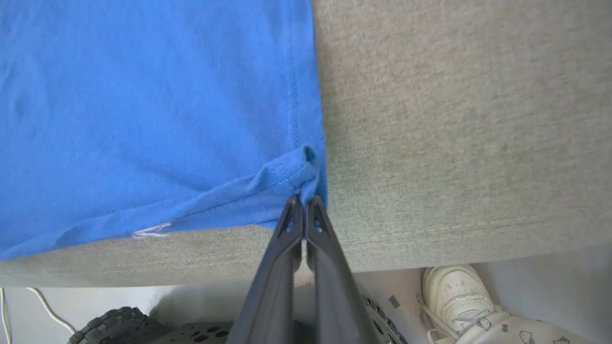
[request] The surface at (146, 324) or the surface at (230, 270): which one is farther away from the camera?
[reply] The surface at (146, 324).
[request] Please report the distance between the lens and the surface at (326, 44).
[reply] Roughly 12.5 cm.
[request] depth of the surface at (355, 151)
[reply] Roughly 12.8 cm.
